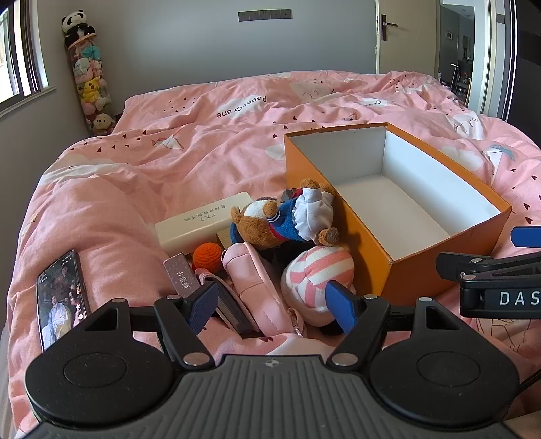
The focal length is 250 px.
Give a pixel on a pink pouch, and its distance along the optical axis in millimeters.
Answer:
[254, 287], 232 millimeters

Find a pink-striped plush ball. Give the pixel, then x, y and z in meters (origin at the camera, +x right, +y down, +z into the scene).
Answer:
[318,274], at (0.039, 0.041, 0.204)

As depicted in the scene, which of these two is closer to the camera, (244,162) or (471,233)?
(471,233)

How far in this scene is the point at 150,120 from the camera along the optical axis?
0.872m

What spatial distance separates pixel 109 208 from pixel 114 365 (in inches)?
11.75

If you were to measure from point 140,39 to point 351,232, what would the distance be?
218.0cm

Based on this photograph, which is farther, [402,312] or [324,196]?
[324,196]

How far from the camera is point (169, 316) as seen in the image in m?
0.081

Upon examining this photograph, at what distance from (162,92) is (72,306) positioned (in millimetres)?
1142

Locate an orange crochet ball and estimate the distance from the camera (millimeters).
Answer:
(207, 257), 298 millimeters

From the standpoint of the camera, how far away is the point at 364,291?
0.223 metres

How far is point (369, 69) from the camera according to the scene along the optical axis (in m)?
1.801

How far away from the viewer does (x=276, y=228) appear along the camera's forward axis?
0.810 ft

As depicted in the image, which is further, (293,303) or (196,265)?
(196,265)

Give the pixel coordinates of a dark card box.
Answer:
(183,280)

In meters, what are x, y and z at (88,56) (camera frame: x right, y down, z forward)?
(-1.413, -1.295, 1.215)

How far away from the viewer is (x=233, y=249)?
0.870 ft

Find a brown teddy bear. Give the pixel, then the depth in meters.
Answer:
(284,216), 0.240 meters

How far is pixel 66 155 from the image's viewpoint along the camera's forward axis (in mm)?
422

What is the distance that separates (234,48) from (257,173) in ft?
5.767

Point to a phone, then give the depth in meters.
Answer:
(63, 297), 0.175 meters

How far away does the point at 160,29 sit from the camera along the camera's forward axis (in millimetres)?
1381

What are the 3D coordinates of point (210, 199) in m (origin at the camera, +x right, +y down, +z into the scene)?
(-0.104, -0.043, 0.419)
